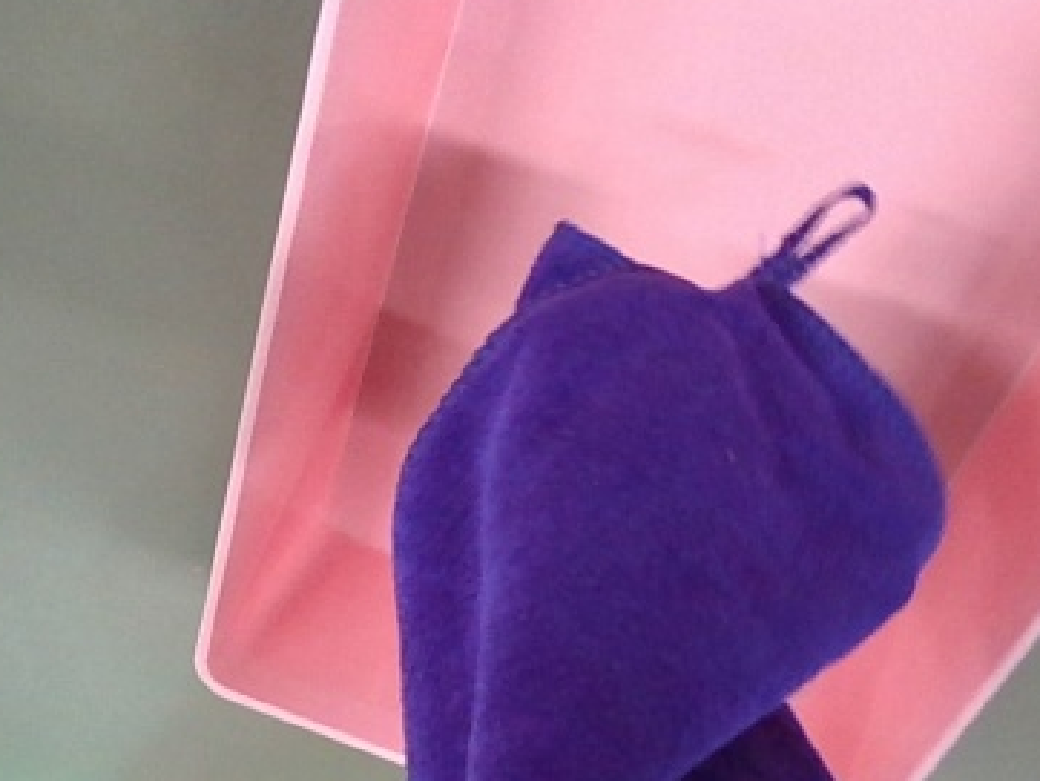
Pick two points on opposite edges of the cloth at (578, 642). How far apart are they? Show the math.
Real span ≈ 8.2 cm
Opposite edges: (403, 654), (879, 623)
Span in pixels = √((879 - 403)² + (654 - 623)²) = 477 px
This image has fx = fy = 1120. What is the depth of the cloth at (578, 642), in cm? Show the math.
Depth = focal length × real span / span in pixels = 1120 × 8.2 / 477 = 19.3 cm
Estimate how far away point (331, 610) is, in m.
0.441
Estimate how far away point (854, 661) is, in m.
0.446
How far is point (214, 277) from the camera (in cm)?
41.4
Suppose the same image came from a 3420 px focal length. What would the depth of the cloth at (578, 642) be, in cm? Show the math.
Depth = focal length × real span / span in pixels = 3420 × 8.2 / 477 = 58.8 cm
